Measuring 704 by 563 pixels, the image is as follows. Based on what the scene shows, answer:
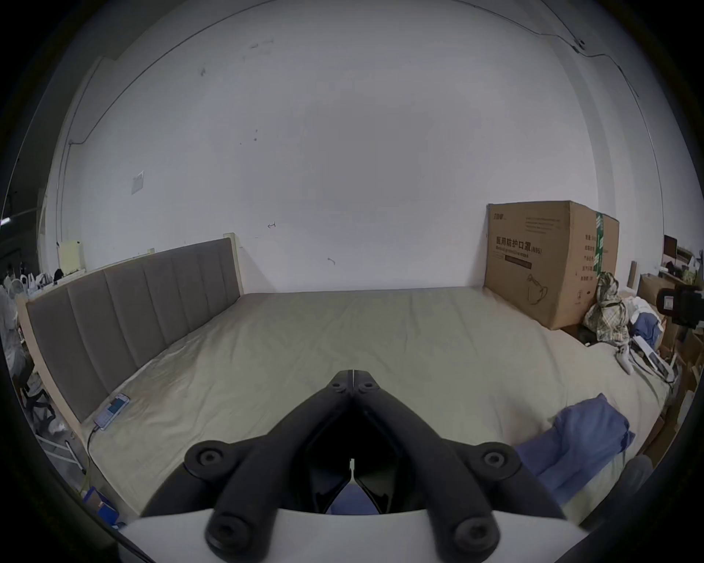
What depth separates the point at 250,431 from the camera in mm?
307

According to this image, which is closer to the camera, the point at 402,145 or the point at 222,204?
the point at 402,145

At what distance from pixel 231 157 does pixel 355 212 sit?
2.788ft

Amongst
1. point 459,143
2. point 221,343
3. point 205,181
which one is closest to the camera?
point 221,343

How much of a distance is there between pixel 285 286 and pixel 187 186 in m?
1.01

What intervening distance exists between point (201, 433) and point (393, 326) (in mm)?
654

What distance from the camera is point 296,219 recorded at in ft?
3.53

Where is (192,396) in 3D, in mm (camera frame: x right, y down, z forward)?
(-401, 287, 367)

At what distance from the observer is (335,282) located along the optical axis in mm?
1165

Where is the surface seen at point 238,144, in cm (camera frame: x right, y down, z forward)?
(-69.2, -83.7, 95.5)

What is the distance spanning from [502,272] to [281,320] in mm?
1111

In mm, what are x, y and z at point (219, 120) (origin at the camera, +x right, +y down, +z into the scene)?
(-867, -1060, 900)

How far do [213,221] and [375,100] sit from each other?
47.42 inches

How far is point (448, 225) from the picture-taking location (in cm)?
104.1

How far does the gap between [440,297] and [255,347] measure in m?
0.84

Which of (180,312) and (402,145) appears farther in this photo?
(402,145)

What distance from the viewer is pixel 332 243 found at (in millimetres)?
1106

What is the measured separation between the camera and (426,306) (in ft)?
2.87

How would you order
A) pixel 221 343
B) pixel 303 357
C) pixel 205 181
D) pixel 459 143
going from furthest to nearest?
1. pixel 205 181
2. pixel 459 143
3. pixel 221 343
4. pixel 303 357

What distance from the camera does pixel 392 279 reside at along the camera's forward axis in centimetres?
114.2

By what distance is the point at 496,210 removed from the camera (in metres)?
0.92

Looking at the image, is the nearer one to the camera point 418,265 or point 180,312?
point 180,312

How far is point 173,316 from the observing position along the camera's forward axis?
622 mm
